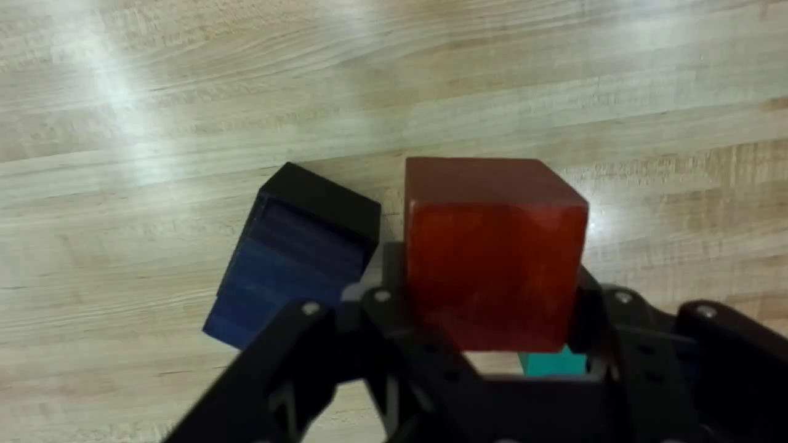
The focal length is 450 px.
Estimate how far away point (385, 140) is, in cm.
27.9
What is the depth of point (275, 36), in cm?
26.3
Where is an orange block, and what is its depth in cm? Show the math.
Position in the image: (496, 216)
Edge pixels: (405, 252), (580, 256)
Span in pixels = √((580 - 405)² + (256 - 252)²) = 175 px
Physical span ≈ 4.9 cm
Distance from the camera = focal length · physical span / span in pixels = 450 · 4.9 / 175 = 12.6 cm
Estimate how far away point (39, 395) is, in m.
0.347
